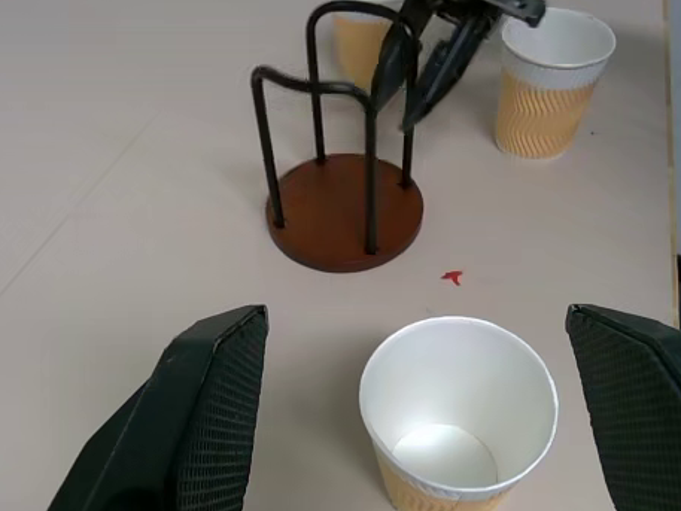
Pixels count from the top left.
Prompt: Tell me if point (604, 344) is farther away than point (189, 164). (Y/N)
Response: N

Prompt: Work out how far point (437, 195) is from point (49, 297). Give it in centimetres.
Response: Around 26.4cm

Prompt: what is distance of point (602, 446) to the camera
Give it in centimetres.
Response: Around 9.0cm

